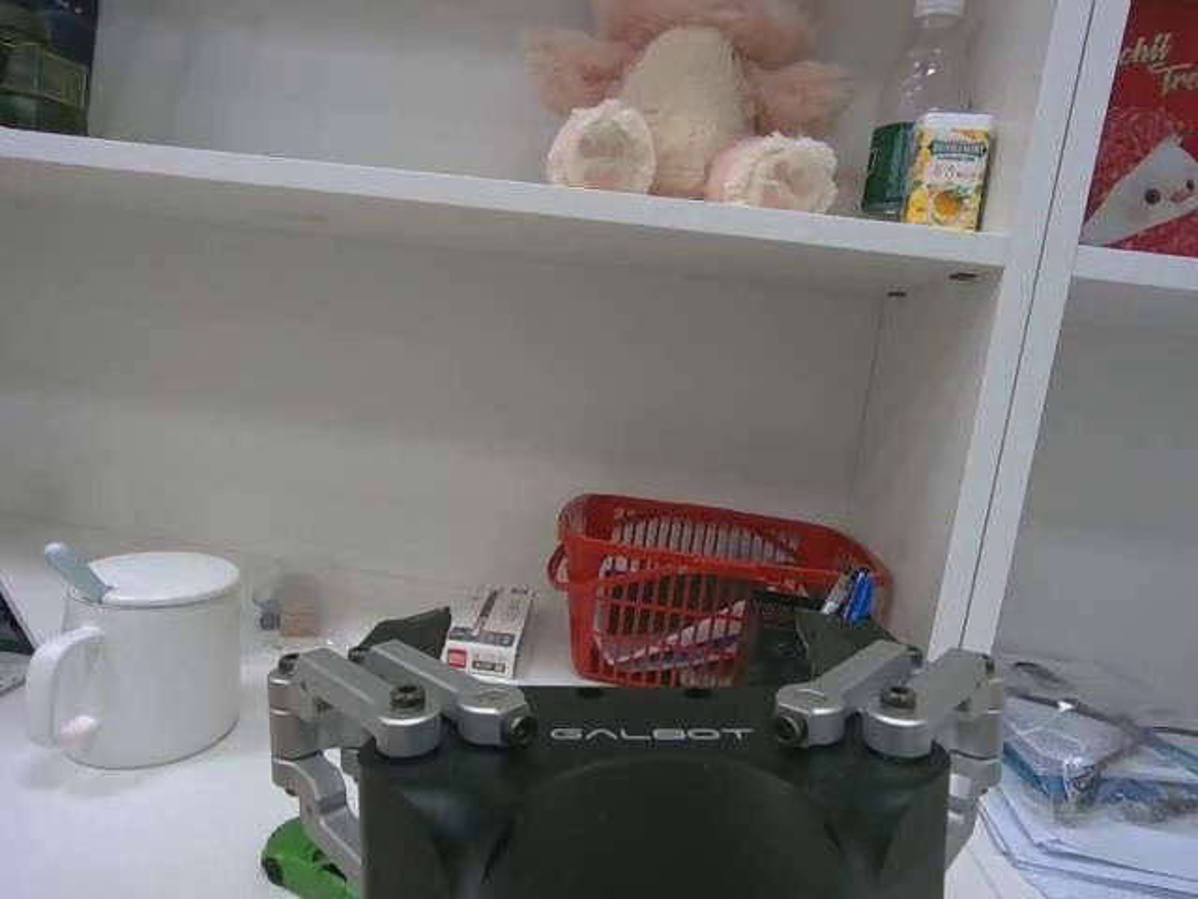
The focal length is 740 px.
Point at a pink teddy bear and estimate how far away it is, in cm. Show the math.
Position in the image: (697, 98)
Edge pixels: (549, 105), (845, 105)
Span in pixels = 845 - 549 = 296 px
True span: about 22.2 cm
Depth = focal length * true span / span in pixels = 740 * 22.2 / 296 = 55.5 cm
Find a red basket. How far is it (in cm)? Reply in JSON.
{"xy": [663, 575], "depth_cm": 51.2}
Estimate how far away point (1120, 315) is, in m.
0.544
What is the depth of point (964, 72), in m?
0.501
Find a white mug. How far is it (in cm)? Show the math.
Position in the image: (131, 688)
Edge pixels: (132, 555), (132, 766)
Span in pixels = 766 - 555 = 211 px
True span: about 11.6 cm
Depth = focal length * true span / span in pixels = 740 * 11.6 / 211 = 40.7 cm
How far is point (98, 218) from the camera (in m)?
0.711
